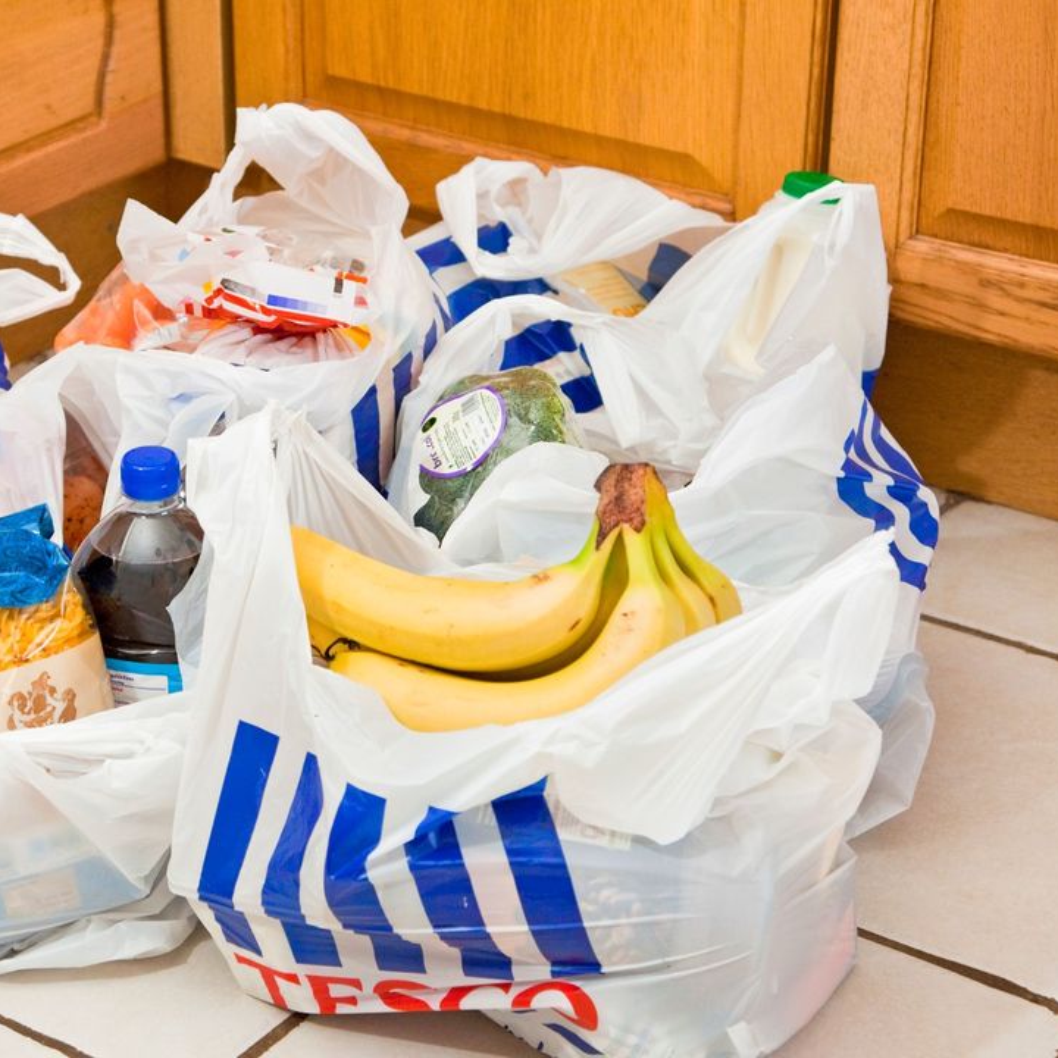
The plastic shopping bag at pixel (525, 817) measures 1.2 ft across.
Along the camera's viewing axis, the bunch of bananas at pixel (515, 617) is 5.2 ft out.
